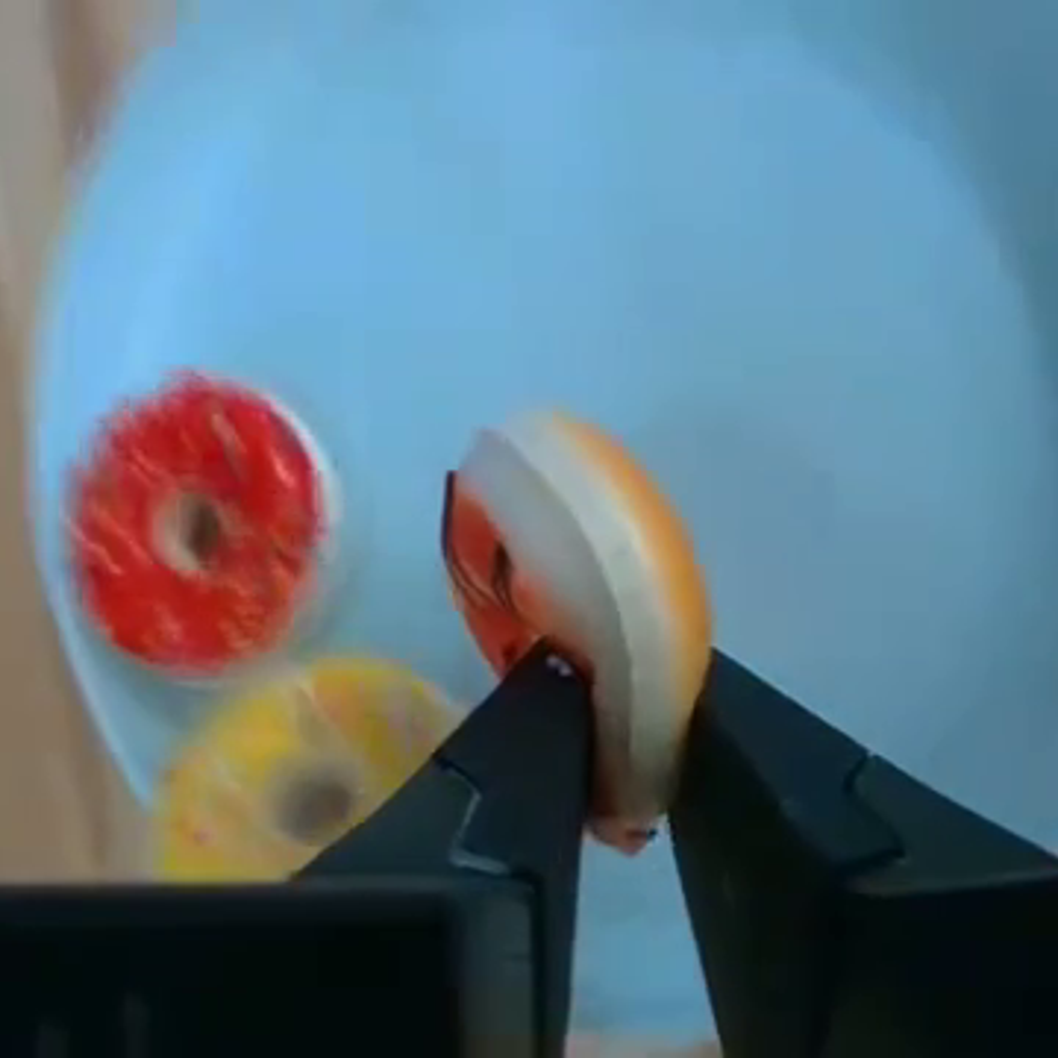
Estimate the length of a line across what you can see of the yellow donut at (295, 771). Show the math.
Actual size: about 4.3 cm
Edges: (153, 867), (411, 672)
Apparent size = sqrt((411 - 153)^2 + (867 - 672)^2) = 323 px
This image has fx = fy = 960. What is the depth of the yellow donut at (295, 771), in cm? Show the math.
Distance = focal length * actual size / apparent size = 960 * 4.3 / 323 = 12.8 cm
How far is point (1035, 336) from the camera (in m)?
0.125
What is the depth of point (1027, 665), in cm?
12.0
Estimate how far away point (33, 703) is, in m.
0.188
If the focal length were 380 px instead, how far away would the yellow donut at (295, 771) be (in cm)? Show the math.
Distance = focal length * actual size / apparent size = 380 * 4.3 / 323 = 5.1 cm
